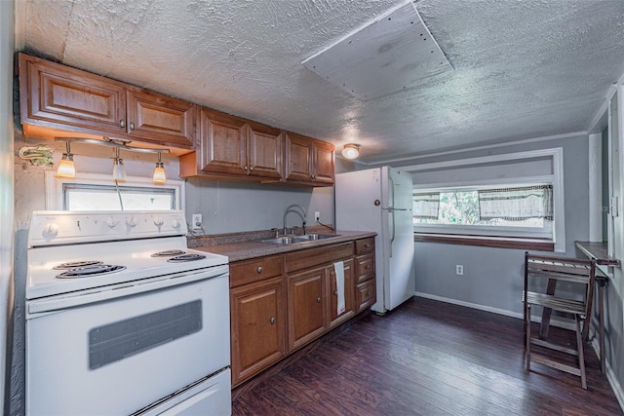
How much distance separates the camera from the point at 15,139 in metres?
1.34

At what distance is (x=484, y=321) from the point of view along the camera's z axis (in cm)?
275

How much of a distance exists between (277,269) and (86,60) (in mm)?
1587

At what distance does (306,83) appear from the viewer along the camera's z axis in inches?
62.1

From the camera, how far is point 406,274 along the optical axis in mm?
3213

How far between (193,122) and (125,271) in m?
1.08

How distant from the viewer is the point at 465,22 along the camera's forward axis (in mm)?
1076

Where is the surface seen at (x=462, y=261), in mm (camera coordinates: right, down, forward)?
(1807, 643, 3213)

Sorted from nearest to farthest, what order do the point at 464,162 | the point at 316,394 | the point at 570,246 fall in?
1. the point at 316,394
2. the point at 570,246
3. the point at 464,162

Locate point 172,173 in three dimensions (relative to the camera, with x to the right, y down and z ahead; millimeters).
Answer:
(-1039, -254, 1990)

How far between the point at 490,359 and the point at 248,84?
264 cm

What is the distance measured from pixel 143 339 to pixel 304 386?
1.10m

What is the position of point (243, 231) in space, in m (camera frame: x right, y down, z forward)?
(-0.63, 0.21, 2.45)

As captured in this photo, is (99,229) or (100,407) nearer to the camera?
(100,407)

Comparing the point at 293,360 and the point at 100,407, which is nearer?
the point at 100,407

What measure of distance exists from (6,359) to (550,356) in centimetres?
330

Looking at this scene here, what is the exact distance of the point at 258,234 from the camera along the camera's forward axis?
257 cm

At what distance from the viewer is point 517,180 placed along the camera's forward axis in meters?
2.95

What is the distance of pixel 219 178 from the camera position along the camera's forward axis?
2.03 metres

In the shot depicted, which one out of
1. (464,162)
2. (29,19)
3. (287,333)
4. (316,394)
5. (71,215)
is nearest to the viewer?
(29,19)

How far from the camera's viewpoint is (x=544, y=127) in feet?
8.00

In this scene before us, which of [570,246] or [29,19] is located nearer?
[29,19]

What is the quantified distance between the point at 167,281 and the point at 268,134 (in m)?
1.46
